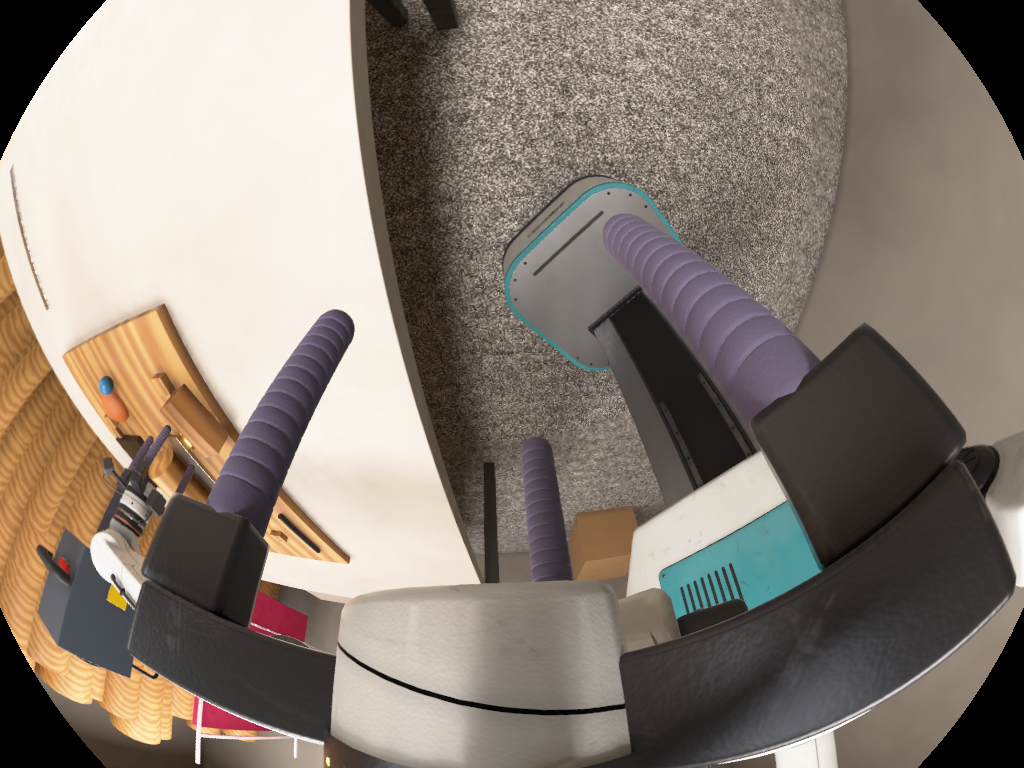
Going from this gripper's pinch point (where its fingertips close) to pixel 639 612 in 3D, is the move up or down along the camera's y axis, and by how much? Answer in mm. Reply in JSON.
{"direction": "down", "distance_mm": 60}

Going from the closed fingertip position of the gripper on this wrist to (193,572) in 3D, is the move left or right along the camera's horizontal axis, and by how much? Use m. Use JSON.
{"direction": "left", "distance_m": 0.057}

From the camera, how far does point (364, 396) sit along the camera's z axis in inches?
17.89

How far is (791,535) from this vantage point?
0.207m

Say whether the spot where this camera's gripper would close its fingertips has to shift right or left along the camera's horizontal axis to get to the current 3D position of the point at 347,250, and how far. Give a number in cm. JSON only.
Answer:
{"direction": "left", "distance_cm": 17.3}

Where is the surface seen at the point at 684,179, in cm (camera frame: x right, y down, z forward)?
(58.4, -69.2, 89.0)

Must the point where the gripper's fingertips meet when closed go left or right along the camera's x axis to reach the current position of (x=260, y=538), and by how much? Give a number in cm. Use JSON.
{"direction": "left", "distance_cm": 5.2}

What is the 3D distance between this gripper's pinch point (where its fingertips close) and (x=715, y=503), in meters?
0.295

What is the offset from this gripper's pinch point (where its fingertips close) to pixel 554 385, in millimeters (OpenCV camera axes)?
(191, 24, 1311)

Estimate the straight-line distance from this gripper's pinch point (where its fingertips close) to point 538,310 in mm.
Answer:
811

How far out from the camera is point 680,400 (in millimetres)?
608

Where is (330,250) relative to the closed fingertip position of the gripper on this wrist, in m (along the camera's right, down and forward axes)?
(-0.194, -0.130, 0.175)

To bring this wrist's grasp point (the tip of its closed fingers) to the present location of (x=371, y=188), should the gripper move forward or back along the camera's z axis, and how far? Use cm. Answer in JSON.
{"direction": "forward", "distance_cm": 15.2}

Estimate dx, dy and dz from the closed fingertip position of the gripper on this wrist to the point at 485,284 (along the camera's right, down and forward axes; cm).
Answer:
(-8.5, -32.8, 99.3)

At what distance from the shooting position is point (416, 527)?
0.725 metres

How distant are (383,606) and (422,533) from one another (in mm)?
810

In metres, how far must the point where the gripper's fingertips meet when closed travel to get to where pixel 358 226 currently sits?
0.269

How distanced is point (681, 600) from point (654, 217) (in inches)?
33.14

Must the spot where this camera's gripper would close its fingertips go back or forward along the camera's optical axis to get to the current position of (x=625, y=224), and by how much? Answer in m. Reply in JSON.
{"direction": "back", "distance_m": 0.048}

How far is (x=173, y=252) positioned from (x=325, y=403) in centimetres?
33.7
